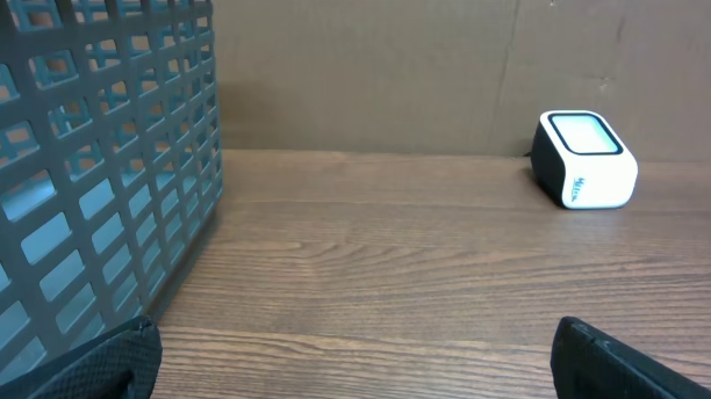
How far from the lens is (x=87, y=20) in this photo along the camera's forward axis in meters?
0.189

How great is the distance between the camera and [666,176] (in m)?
0.547

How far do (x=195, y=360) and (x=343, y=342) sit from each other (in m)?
0.113

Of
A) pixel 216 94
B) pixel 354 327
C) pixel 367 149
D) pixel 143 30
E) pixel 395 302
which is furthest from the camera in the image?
pixel 367 149

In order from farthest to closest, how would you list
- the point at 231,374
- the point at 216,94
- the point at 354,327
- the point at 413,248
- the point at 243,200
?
the point at 243,200, the point at 413,248, the point at 216,94, the point at 354,327, the point at 231,374

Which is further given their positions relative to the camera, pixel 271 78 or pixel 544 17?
pixel 271 78

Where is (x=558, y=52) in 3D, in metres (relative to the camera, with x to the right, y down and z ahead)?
(0.286, -0.207, 0.534)

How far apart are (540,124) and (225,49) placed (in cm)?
46.3

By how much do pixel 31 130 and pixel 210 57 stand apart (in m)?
0.213

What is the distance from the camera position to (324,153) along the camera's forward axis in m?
0.619

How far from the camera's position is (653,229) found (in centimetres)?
43.3

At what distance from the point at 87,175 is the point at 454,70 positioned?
494 millimetres

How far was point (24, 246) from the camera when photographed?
0.166m

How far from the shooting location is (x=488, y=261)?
1.257ft

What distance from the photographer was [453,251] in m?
0.398

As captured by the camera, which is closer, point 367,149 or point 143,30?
point 143,30

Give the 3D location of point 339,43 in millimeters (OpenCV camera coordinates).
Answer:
(-23, -227, 550)

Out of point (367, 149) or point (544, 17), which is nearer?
point (544, 17)

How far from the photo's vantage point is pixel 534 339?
29.9 centimetres

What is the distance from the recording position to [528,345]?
295 mm

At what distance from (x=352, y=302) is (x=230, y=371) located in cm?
11.4

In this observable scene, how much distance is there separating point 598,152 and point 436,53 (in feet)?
0.826

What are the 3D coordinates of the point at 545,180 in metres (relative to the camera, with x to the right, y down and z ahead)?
(0.254, -0.026, 0.507)
